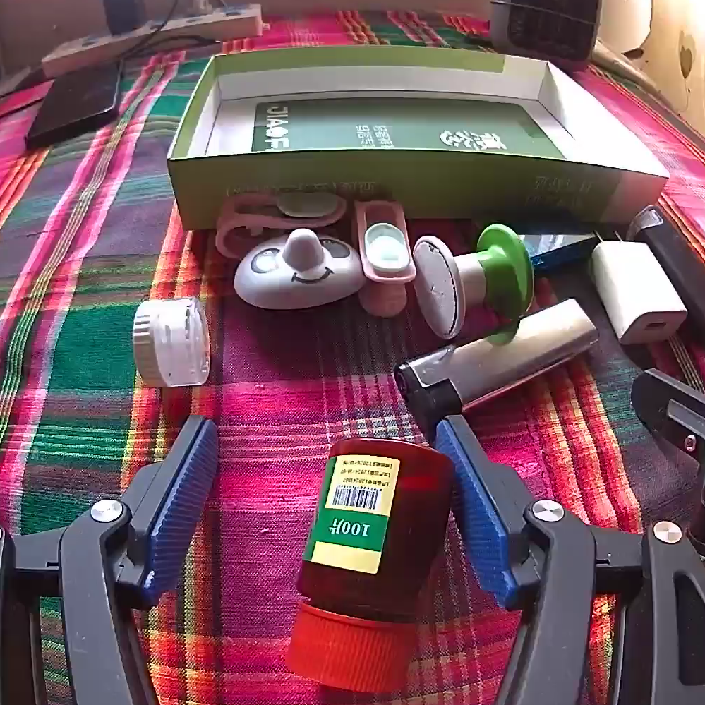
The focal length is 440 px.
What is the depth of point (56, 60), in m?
0.355
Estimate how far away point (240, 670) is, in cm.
8.1
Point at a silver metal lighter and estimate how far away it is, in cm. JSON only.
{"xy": [502, 363], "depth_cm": 12.9}
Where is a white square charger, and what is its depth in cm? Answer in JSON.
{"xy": [636, 293], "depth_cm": 13.5}
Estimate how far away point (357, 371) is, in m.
0.138
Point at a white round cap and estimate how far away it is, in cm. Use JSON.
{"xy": [173, 342], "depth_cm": 11.9}
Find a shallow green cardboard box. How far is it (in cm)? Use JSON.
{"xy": [396, 180], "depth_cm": 16.5}
